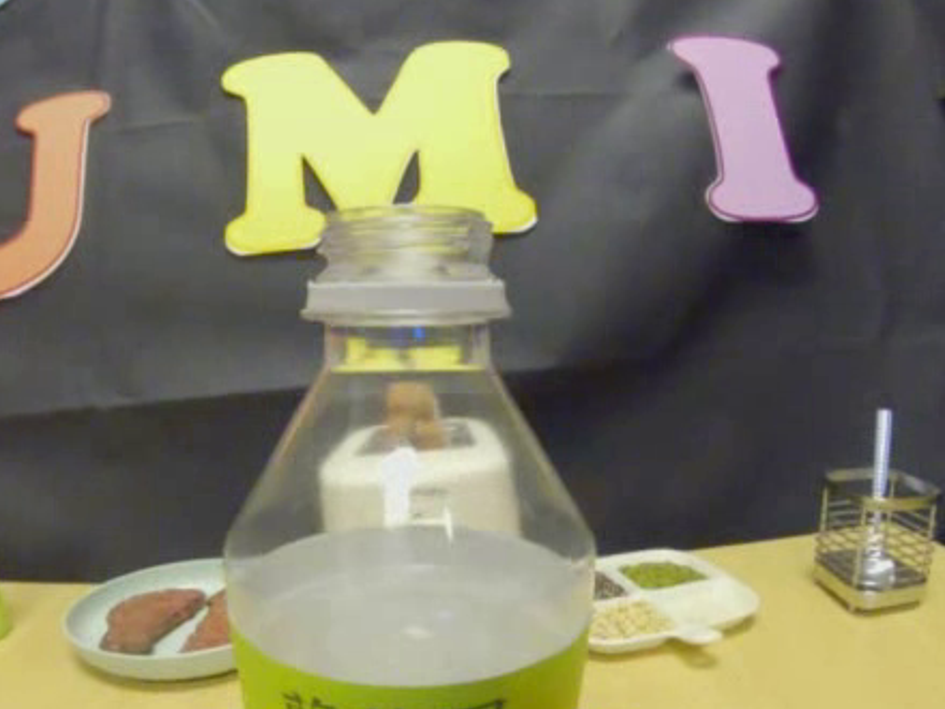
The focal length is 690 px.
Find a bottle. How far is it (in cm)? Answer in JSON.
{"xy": [404, 538], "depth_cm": 10.0}
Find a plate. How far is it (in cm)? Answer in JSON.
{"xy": [147, 667], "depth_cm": 42.0}
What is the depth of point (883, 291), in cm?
68.9
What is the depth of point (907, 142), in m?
0.657
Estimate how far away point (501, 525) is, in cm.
10.3
